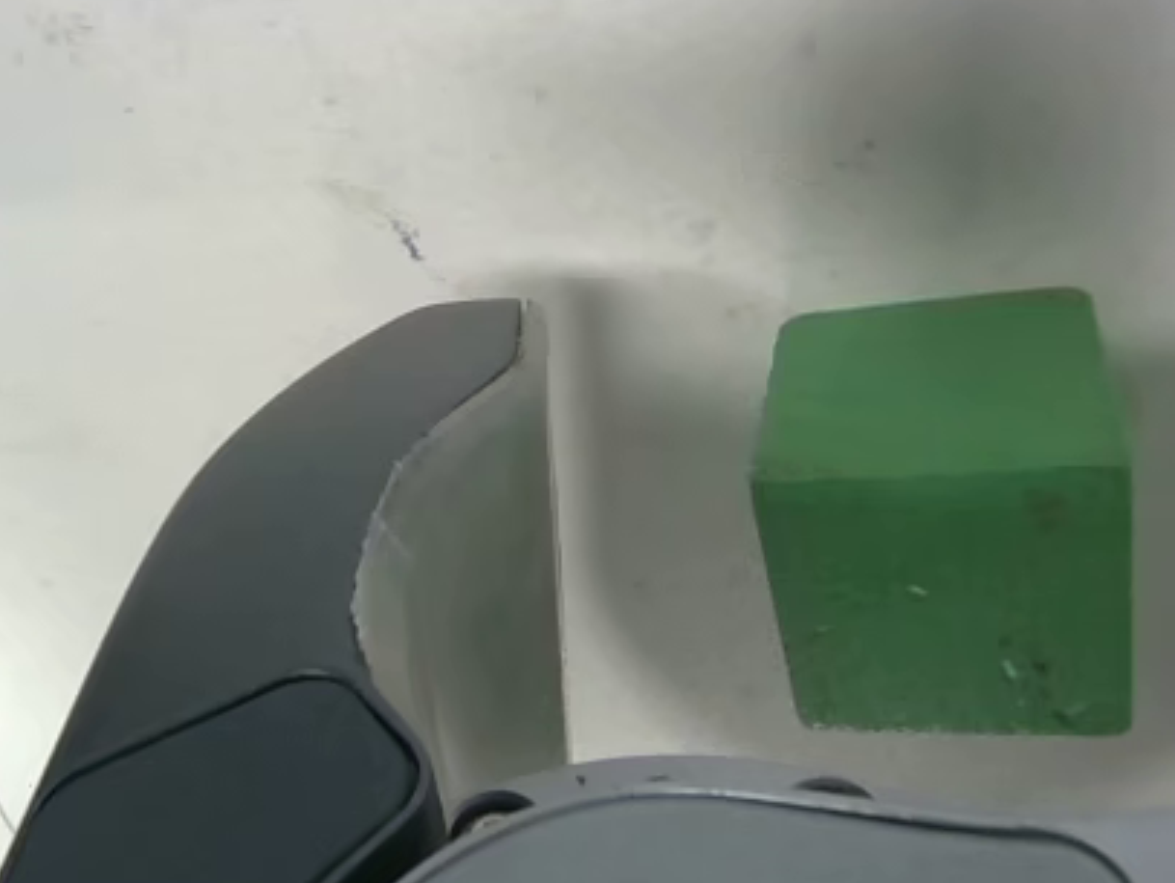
Query: How far should the jaws open to grab the green cube at [944, 502], in centimetres? Number only.
Result: 3.8
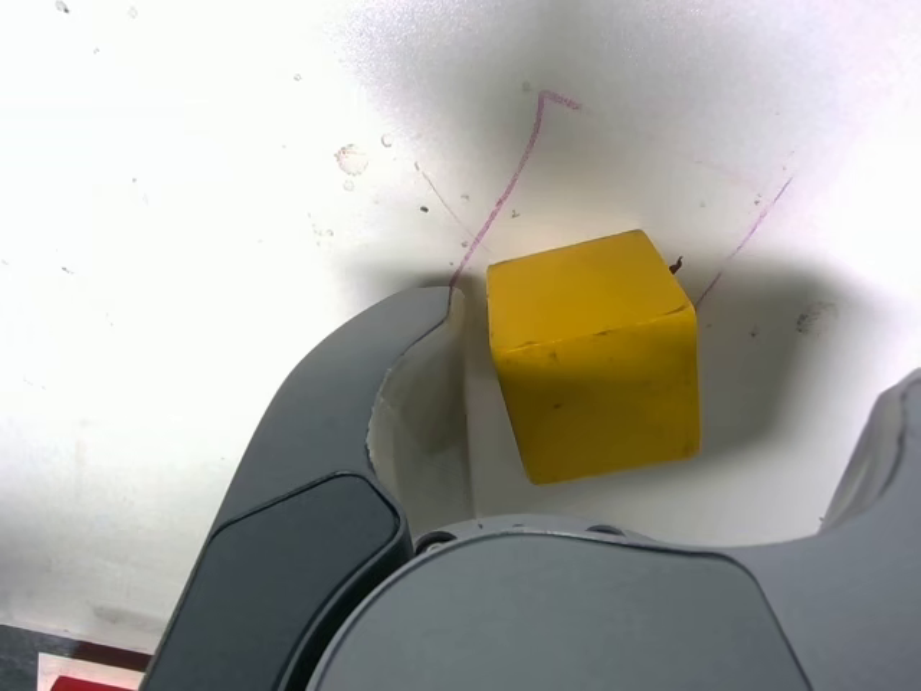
Query: How far should the jaws open to grab the yellow cube at [593, 353], in centimetres? Number only.
Result: 4.0
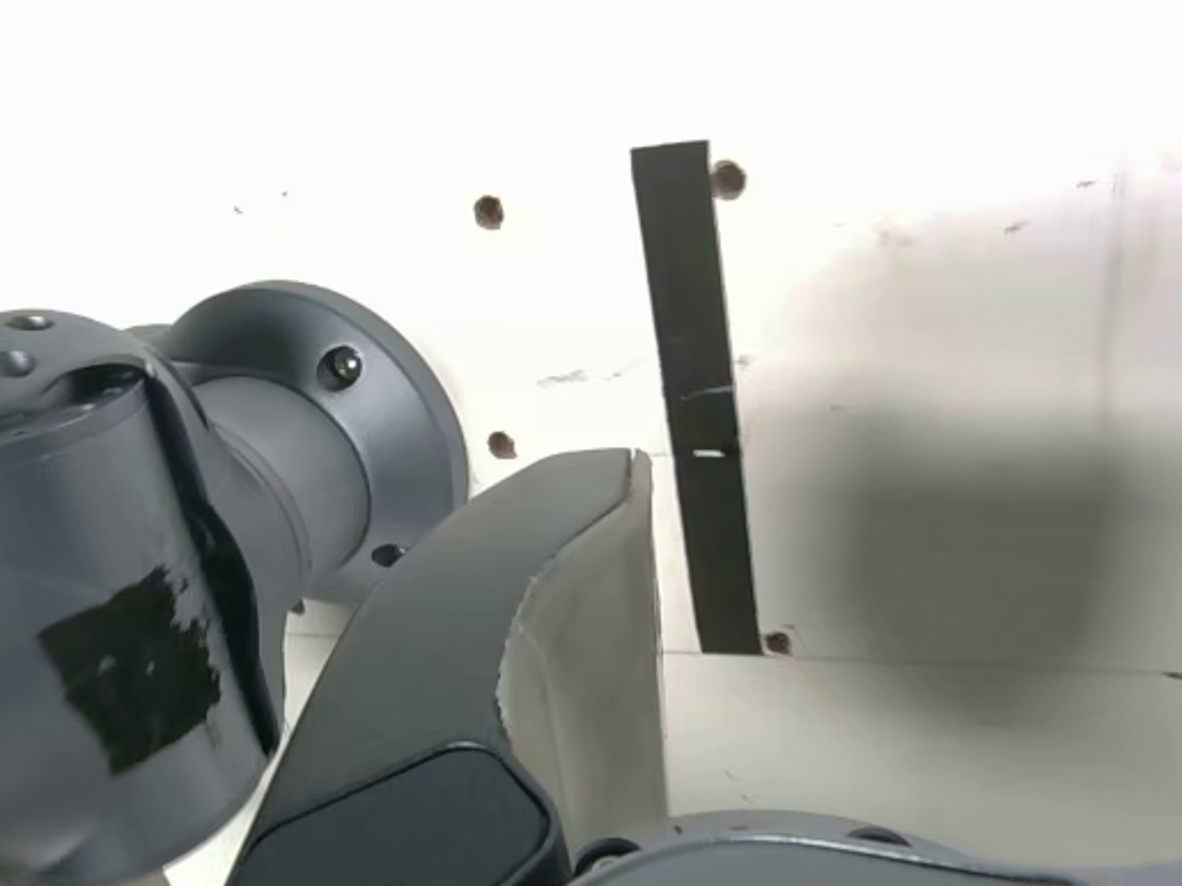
Query: How far should the jaws open to grab the black strip at [701, 407], in centimetres? Number only.
Result: 1.9
